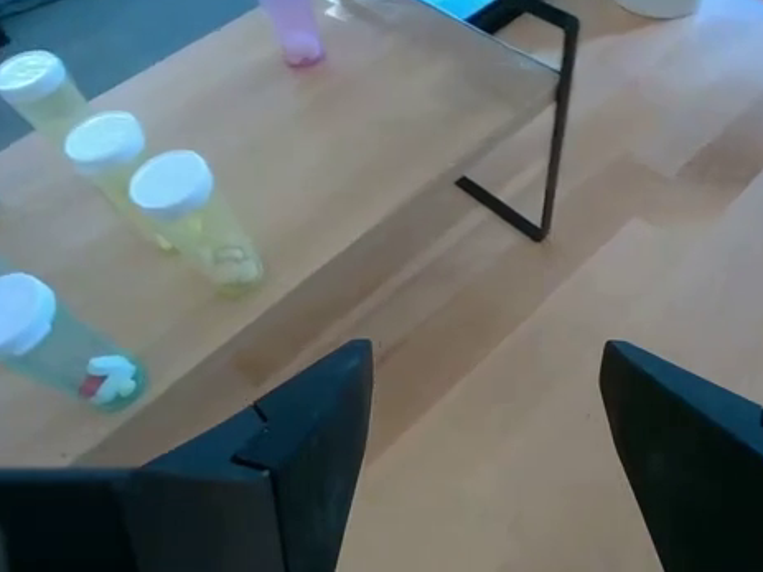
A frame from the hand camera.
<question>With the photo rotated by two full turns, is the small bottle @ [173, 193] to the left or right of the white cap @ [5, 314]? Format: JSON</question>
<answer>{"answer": "right"}</answer>
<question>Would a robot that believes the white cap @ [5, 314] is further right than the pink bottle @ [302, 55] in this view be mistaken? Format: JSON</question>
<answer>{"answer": "yes"}</answer>
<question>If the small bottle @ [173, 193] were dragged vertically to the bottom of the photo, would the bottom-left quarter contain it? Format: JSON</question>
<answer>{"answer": "yes"}</answer>
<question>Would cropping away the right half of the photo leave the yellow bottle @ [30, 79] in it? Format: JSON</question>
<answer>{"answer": "yes"}</answer>
